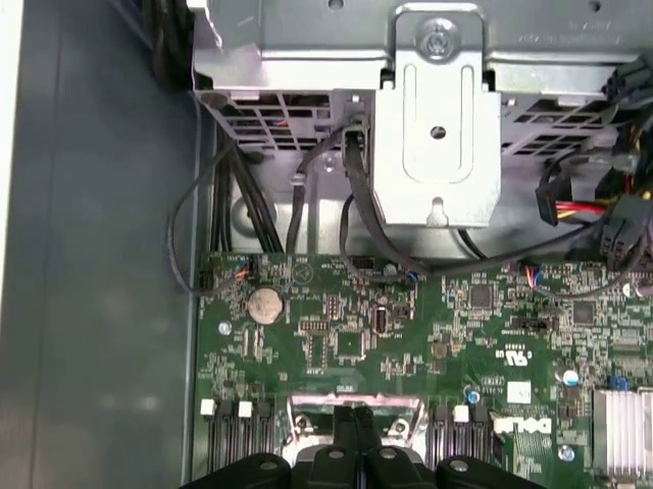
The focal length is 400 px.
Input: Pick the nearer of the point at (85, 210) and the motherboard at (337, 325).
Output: The point at (85, 210) is closest.
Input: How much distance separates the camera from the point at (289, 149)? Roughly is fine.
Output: Estimated at 0.24 m.
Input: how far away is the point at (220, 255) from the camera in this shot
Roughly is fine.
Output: The camera is 0.24 m from the point at (220, 255).
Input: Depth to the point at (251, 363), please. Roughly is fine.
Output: Close to 0.23 m.
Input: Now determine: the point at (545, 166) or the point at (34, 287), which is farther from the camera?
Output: The point at (545, 166) is farther.
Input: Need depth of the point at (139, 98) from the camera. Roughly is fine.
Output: About 0.17 m from the camera.
